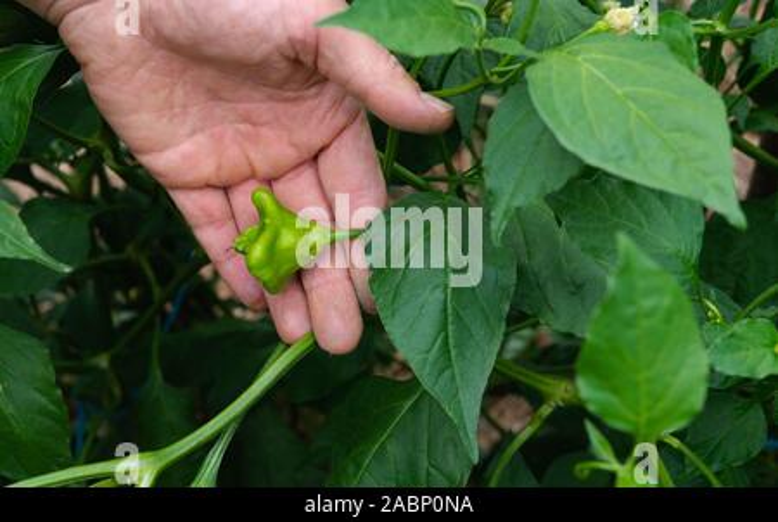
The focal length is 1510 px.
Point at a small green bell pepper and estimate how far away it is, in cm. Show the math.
Pixel: (282, 242)
Edge pixels: (237, 251), (358, 232)
Span in the image = sqrt((358 - 237)**2 + (251 - 232)**2) = 122 px
True span ~ 5.3 cm
Depth = focal length * true span / span in the image = 1510 * 5.3 / 122 = 65.6 cm
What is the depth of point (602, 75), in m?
0.537
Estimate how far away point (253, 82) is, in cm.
69.6
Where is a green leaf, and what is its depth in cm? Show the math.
Pixel: (443, 301)
Edge pixels: (422, 194), (474, 460)
Span in the image = sqrt((474 - 422)**2 + (460 - 194)**2) = 271 px
True span ~ 10.7 cm
Depth = focal length * true span / span in the image = 1510 * 10.7 / 271 = 59.6 cm
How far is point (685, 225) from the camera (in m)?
0.614
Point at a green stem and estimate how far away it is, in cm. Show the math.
Pixel: (189, 441)
Edge pixels: (16, 486), (313, 344)
Span in the image = sqrt((313 - 16)**2 + (486 - 344)**2) = 329 px
True span ~ 13.3 cm
Depth = focal length * true span / span in the image = 1510 * 13.3 / 329 = 61.0 cm
